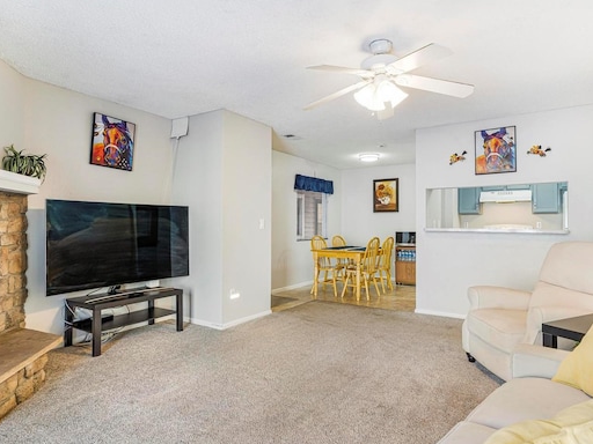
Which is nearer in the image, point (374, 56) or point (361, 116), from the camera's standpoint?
point (374, 56)

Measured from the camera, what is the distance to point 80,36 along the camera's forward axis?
2.42 m

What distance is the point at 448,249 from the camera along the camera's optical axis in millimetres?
4299

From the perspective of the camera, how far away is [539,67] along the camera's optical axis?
2731 mm

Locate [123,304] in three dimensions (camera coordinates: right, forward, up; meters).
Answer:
(-1.50, 3.27, -0.72)

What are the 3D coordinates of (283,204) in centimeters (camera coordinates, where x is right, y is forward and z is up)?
(-21, 621, 30)

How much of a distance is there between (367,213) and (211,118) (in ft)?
14.2

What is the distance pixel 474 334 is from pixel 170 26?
292 centimetres

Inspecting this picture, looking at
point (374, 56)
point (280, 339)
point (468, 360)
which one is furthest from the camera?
point (280, 339)

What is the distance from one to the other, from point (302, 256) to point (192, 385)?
14.0 ft

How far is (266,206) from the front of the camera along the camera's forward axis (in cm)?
449

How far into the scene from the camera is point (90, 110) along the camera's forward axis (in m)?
3.58

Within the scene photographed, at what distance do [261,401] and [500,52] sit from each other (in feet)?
9.26

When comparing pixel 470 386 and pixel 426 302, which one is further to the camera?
pixel 426 302

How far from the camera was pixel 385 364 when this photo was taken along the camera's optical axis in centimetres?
282

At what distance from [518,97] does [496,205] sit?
122 cm

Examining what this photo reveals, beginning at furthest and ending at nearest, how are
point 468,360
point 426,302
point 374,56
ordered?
point 426,302, point 468,360, point 374,56

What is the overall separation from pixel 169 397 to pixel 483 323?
2146mm

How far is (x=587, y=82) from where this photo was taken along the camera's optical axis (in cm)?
299

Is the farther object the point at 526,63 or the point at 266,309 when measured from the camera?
the point at 266,309

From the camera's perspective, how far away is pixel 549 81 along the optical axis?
298cm

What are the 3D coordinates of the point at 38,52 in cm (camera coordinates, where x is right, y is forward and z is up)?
(-182, 268, 120)

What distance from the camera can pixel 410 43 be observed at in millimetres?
2387
